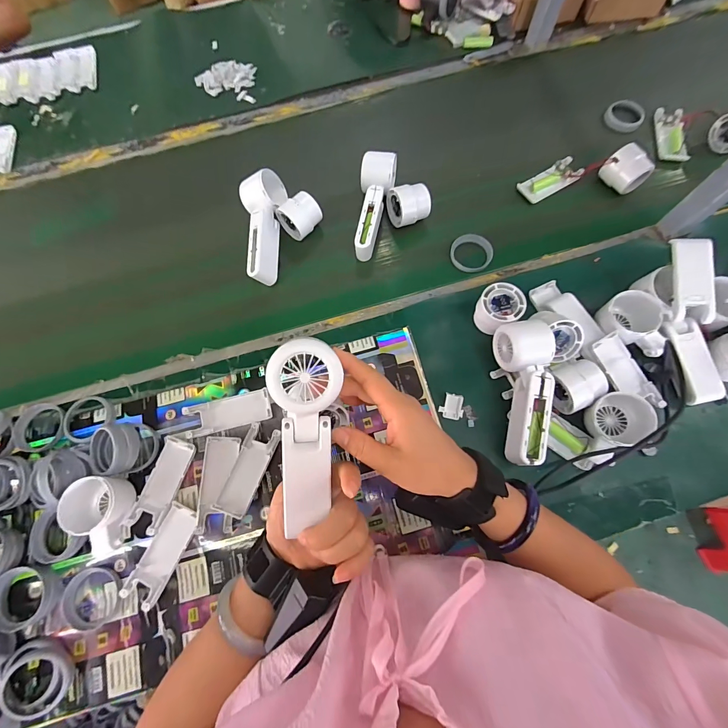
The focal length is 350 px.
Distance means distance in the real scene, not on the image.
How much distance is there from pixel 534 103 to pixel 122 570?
2.918 feet

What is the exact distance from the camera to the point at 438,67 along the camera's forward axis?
25.22 inches

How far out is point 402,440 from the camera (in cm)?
27.7

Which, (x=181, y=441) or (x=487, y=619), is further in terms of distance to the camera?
(x=181, y=441)

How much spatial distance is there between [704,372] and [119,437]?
697 mm

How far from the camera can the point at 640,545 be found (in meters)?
1.00

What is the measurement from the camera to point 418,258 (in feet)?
1.73

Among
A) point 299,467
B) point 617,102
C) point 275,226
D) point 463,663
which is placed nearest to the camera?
point 463,663

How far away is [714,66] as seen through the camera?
0.62 m

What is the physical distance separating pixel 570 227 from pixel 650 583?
1052mm

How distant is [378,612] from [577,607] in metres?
0.14

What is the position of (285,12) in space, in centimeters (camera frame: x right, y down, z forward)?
(-15.3, -68.8, 69.1)

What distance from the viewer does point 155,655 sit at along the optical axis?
1.226ft

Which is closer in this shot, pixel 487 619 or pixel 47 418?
pixel 487 619

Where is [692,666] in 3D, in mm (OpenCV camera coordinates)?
(177, 163, 190)

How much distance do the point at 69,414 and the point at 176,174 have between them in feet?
1.42

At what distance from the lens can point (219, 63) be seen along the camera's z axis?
64.0cm

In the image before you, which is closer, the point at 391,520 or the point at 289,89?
the point at 391,520

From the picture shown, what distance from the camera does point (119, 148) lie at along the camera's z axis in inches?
23.93

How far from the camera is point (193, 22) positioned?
2.226ft

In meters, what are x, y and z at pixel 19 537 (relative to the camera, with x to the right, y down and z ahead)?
(-0.401, 0.202, 0.411)

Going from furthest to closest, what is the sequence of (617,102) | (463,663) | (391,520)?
(617,102) > (391,520) > (463,663)

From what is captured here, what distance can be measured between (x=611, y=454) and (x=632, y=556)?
906mm
